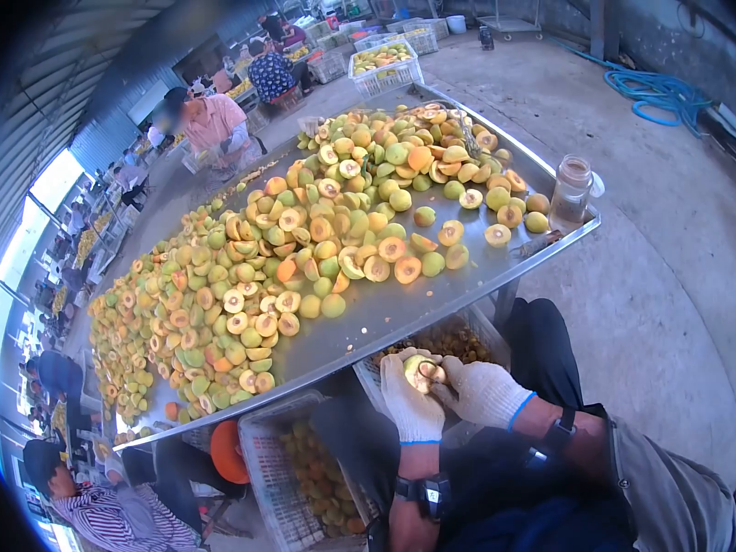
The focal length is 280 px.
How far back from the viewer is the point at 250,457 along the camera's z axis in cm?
71.9

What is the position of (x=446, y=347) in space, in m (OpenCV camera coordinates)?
(0.247, 0.228, 0.858)

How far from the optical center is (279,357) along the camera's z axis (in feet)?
2.396

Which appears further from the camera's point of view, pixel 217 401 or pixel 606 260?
pixel 606 260

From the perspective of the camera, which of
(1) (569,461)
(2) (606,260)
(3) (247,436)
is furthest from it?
(2) (606,260)

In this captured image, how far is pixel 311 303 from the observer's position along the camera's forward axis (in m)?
0.733

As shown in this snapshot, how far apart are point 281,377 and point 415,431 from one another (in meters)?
0.478

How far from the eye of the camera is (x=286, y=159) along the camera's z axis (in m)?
1.291

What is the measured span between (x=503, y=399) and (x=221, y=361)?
26.17 inches

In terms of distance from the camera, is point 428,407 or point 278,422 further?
point 278,422

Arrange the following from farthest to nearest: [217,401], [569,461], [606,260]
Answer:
[606,260] > [217,401] > [569,461]

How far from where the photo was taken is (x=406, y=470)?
33.0 centimetres

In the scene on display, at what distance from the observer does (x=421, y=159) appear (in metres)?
0.759

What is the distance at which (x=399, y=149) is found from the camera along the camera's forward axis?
2.510 ft

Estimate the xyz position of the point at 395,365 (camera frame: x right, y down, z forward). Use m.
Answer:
(0.038, 0.127, 0.390)

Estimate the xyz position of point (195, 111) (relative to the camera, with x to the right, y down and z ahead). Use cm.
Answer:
(-114.7, -106.7, 136.7)

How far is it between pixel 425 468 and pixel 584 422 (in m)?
0.238

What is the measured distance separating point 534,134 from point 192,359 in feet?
6.539

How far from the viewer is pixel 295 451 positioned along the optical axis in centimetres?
88.3

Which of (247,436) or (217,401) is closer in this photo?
(217,401)

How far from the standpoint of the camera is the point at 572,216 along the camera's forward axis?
1.732 feet

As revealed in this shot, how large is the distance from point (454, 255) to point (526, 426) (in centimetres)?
41.4

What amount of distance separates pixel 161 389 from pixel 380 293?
0.995 m
